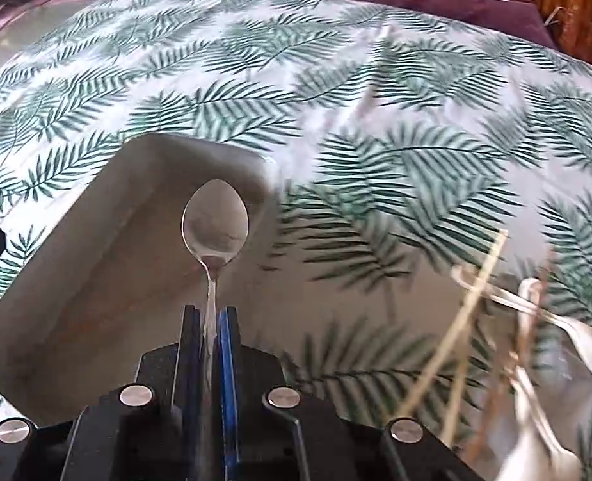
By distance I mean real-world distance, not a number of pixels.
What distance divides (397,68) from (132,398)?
0.447 m

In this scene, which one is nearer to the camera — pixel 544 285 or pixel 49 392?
pixel 49 392

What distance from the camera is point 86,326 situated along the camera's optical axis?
0.777ft

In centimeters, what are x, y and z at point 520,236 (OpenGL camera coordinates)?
(18.3, 0.1, -28.3)

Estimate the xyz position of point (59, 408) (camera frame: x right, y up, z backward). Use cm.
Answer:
(-14.4, -11.1, -20.1)

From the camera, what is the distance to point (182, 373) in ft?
0.293

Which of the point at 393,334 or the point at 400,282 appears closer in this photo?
the point at 393,334

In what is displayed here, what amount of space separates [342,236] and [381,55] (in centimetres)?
27.9

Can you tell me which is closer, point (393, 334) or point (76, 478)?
point (76, 478)

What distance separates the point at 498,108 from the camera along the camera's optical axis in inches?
15.01

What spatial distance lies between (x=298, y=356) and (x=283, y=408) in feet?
0.508

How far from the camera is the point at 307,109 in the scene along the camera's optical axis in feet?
1.223

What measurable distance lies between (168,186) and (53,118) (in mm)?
220

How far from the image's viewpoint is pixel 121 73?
1.429 feet

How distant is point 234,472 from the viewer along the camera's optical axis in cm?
6.8

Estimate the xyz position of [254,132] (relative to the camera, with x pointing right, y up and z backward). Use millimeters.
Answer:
(-36, 98, -350)

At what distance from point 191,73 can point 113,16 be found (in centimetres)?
32.7

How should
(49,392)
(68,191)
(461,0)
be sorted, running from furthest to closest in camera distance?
(461,0)
(68,191)
(49,392)

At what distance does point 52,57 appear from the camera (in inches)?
19.46

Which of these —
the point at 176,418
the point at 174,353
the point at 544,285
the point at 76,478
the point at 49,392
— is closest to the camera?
the point at 76,478

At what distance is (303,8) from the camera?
537 millimetres

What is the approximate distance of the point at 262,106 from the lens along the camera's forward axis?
14.87 inches

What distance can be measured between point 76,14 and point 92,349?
72.5cm
